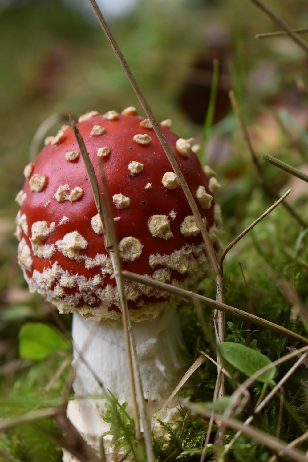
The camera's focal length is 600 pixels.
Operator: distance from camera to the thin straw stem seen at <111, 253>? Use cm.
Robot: About 17.0 cm from the camera.
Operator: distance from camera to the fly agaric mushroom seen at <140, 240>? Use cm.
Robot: About 17.5 cm from the camera.
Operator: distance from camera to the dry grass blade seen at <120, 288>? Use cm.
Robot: About 16.1 cm from the camera.
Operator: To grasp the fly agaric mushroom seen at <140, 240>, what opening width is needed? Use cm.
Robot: I'd say 6.1 cm.
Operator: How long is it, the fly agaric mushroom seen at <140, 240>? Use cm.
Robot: Looks like 10.1 cm.
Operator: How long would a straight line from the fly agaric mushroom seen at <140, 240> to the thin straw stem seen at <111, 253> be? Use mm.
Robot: Around 10 mm, point to point.
